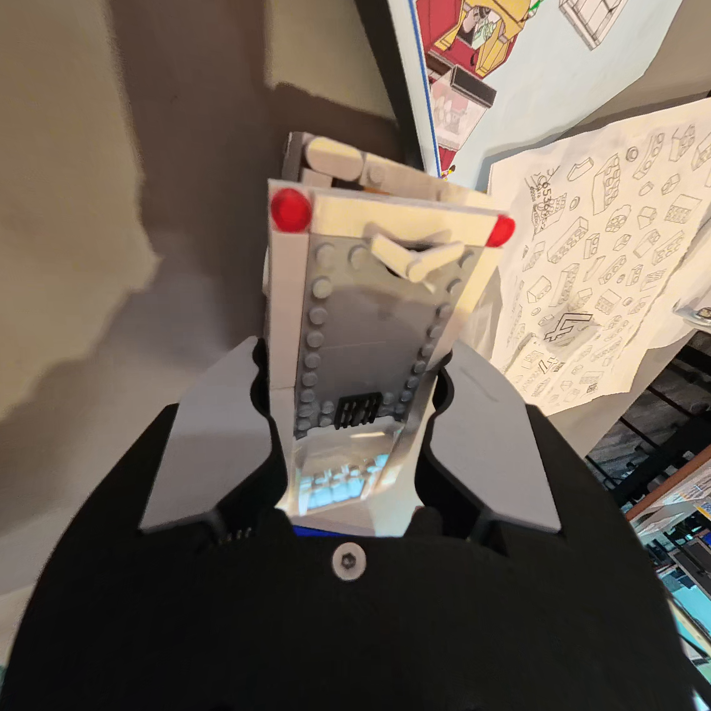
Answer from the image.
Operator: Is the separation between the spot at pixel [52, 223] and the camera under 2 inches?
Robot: No.
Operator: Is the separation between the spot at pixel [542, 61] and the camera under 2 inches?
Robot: No.
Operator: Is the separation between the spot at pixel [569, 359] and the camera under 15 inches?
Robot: Yes.
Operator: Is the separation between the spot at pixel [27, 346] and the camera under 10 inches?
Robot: Yes.
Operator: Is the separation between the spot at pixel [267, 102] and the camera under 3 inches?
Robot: No.
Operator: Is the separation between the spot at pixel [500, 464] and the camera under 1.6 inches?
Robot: No.
